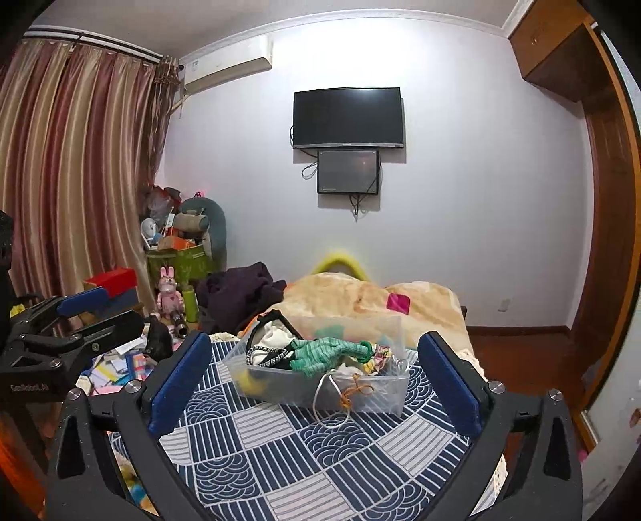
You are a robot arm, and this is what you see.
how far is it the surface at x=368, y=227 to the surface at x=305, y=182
About 0.53 meters.

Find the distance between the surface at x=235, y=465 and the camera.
About 0.22 meters.

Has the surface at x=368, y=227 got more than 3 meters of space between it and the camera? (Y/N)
N.

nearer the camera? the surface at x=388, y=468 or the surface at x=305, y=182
The surface at x=388, y=468.

